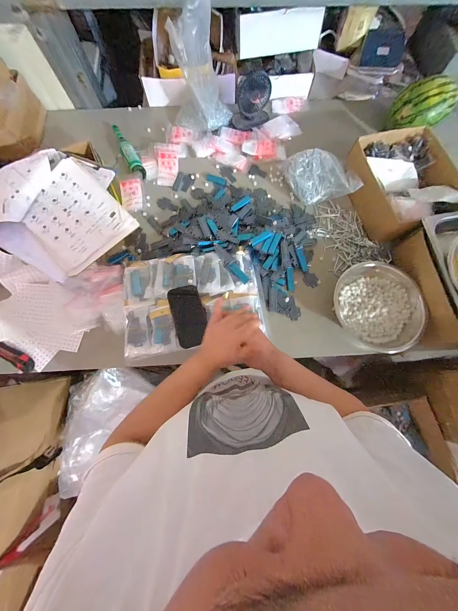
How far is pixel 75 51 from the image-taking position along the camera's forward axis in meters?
0.713

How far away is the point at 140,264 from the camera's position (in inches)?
25.36

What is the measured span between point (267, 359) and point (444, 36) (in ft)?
5.023

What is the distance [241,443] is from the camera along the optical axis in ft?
0.907

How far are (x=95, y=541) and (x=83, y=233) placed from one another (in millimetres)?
645

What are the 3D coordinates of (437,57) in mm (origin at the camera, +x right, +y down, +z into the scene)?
(891, -1064, 945)

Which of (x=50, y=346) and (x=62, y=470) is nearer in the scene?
(x=50, y=346)

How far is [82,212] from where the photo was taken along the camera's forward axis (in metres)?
0.616

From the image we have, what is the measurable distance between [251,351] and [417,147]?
884 mm

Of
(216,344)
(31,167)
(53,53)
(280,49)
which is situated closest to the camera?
(216,344)

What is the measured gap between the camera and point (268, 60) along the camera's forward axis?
82.7 cm

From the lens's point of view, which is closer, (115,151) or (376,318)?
(376,318)

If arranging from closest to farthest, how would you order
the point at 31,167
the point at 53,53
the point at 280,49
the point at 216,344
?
the point at 216,344
the point at 31,167
the point at 53,53
the point at 280,49

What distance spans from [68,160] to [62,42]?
0.391 m

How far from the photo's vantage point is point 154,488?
229mm

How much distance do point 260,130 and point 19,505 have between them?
1554mm

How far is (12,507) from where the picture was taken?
2.368 ft

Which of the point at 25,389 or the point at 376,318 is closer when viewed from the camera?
the point at 376,318

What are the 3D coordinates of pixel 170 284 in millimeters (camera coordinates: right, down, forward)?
(-164, -60, 618)

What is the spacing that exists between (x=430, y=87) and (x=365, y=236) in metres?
0.512

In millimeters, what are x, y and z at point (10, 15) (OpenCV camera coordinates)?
(-630, -836, 637)

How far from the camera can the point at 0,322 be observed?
2.127ft

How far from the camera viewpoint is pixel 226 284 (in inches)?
24.16
